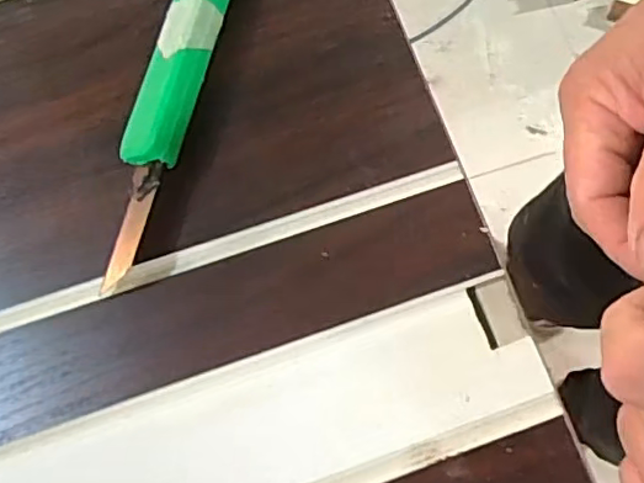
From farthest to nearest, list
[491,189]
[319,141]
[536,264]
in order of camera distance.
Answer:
[491,189], [536,264], [319,141]

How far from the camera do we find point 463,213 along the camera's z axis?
28.4cm

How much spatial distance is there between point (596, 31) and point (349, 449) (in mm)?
1319

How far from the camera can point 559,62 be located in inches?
53.22

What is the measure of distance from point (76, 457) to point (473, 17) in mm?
1305

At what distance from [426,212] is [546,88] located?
1.161 metres

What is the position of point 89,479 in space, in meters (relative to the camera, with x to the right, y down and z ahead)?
(-0.084, 0.086, 0.270)

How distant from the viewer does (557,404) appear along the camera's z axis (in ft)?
0.850

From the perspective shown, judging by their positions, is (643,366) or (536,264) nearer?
(643,366)

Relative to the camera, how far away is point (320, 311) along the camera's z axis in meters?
0.279

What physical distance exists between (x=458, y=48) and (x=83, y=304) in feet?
4.043

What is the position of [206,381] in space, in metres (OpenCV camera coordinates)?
(-0.043, 0.053, 0.275)

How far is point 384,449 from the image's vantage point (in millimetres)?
261

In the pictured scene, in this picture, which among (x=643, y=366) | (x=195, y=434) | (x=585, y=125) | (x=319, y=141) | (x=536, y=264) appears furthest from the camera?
(x=536, y=264)

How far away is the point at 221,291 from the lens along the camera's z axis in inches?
11.18

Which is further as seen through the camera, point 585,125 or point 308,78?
point 308,78

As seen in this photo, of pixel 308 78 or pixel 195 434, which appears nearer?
pixel 195 434

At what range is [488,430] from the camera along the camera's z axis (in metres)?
0.260

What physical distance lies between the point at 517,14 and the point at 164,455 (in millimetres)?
1324

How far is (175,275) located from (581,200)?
160 millimetres

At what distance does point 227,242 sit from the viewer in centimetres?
29.0

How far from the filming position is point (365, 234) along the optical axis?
28.5cm

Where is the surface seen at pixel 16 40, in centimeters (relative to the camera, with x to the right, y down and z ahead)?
(-13.8, -9.2, 32.5)
